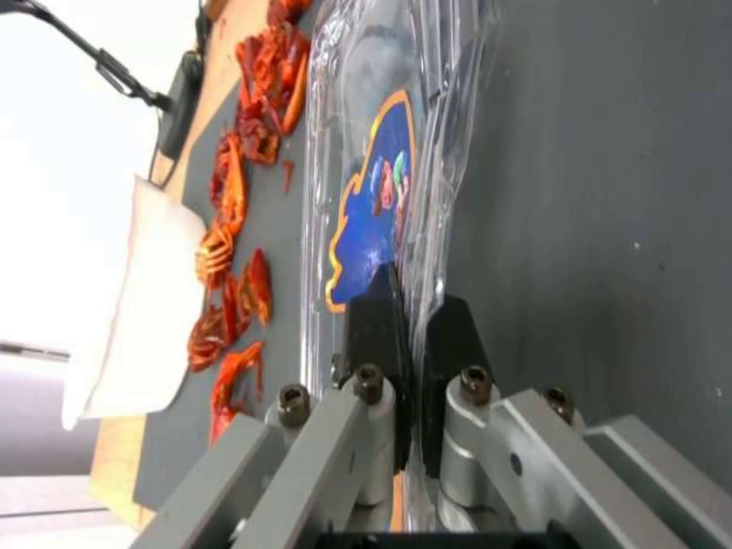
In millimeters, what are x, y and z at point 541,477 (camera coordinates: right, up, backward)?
(33, -29, -71)

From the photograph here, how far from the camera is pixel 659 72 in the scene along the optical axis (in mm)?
132

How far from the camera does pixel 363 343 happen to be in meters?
0.105

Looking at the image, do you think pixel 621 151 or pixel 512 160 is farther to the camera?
pixel 512 160

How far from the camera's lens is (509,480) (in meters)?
0.081

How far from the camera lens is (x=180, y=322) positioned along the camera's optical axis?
1.305 feet

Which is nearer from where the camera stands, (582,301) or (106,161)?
(582,301)

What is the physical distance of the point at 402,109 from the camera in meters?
0.132

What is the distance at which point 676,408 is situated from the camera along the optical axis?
0.367 ft

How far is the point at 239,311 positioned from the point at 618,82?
0.906ft

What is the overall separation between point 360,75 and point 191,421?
346 millimetres

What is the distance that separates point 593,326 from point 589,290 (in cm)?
1.0

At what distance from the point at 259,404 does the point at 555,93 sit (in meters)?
0.248

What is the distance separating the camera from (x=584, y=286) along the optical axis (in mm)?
137

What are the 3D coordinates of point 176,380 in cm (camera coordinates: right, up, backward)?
(-20.8, -8.8, -41.6)

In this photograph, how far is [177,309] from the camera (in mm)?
394

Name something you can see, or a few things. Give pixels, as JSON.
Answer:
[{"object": "crayfish shells", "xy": [226, 304]}]

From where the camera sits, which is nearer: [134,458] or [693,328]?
[693,328]
